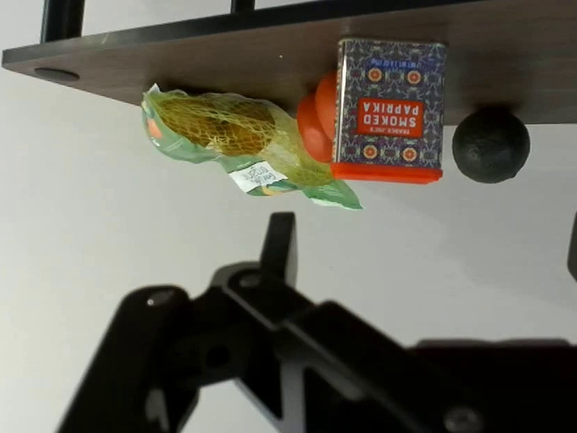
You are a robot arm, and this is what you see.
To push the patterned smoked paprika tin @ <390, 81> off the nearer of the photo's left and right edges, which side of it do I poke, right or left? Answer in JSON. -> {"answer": "left"}
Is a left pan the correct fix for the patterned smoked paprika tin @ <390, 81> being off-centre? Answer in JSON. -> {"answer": "no"}
